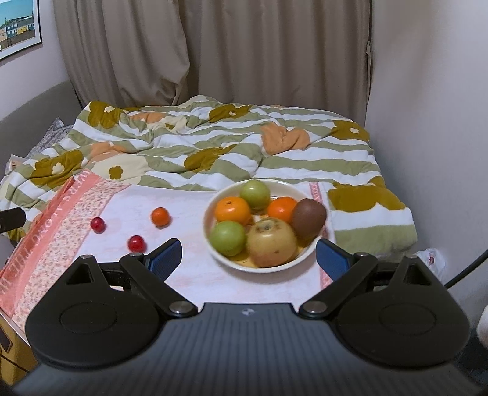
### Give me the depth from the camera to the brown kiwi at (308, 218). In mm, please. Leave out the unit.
325

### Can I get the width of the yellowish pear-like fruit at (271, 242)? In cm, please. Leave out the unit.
7.1

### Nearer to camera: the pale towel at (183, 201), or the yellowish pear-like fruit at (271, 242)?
yellowish pear-like fruit

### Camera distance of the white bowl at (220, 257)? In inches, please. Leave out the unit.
12.4

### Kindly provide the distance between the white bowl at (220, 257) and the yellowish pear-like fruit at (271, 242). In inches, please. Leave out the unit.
3.0

